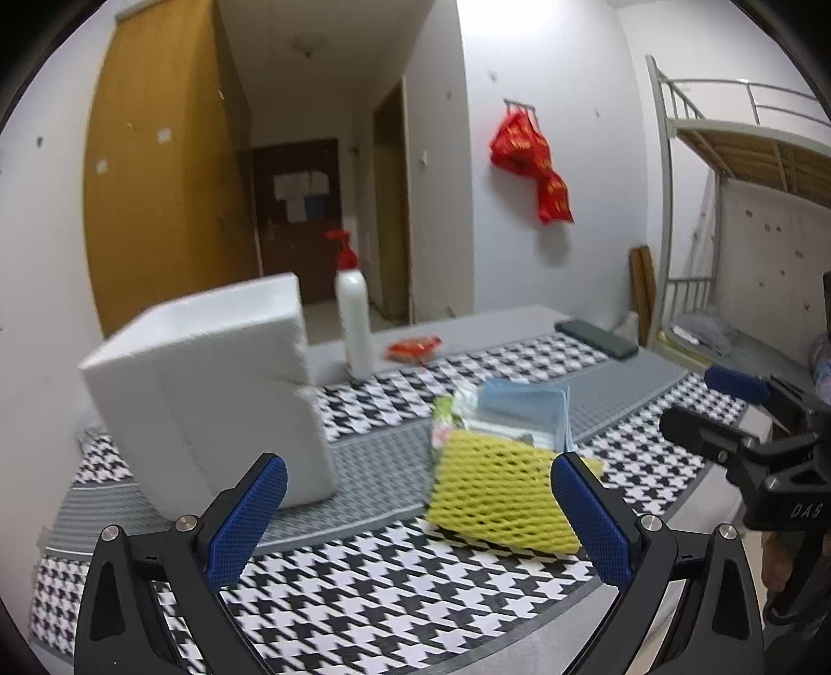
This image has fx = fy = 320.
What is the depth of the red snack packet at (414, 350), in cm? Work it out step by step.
Actual span ≈ 7.7 cm
Opposite edges: (386, 350), (437, 350)
Span in the image = 437 - 386 = 51 px
Distance from the camera = focal length · actual span / span in the image = 320 · 7.7 / 51 = 48.3 cm
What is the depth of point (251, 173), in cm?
277.3
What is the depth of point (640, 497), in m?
0.211
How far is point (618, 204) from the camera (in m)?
1.612
